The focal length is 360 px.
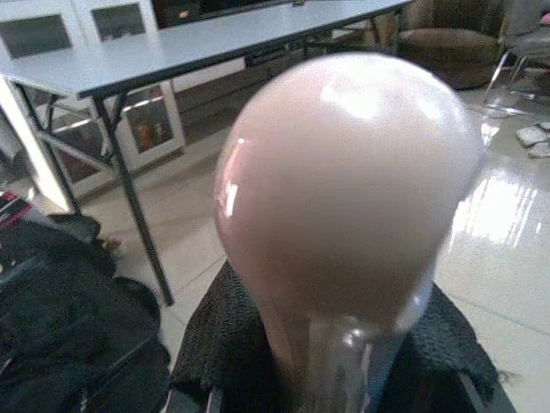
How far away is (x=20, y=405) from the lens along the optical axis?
1.981ft

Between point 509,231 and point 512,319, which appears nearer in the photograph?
point 512,319

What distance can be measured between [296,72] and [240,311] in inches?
1.63

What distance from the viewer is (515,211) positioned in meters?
1.312

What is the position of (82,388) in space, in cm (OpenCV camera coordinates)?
(-35.0, 33.1, 66.7)

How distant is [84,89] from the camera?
0.749 m

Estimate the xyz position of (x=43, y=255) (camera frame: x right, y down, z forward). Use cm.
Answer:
(-61.6, 13.1, 97.8)

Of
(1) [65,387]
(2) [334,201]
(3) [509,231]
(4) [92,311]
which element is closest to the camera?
(2) [334,201]

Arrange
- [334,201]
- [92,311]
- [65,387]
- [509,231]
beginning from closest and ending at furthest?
[334,201], [65,387], [92,311], [509,231]

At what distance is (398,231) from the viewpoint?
0.179 feet

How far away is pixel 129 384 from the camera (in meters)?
0.758

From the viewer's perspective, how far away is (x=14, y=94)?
1298 mm

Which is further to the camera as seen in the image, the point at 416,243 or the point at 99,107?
the point at 99,107

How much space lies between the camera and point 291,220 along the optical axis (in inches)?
2.23

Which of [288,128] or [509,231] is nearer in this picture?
[288,128]

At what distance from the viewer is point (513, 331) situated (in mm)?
930

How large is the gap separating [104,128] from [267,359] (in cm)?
86.5

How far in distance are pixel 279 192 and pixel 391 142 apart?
0.018m

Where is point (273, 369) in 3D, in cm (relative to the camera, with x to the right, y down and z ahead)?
(0.0, 2.7, 6.0)

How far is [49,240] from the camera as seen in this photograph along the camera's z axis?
999 mm

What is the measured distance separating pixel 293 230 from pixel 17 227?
1.186 m

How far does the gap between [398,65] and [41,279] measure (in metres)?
1.069

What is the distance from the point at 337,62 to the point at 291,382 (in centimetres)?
5.2
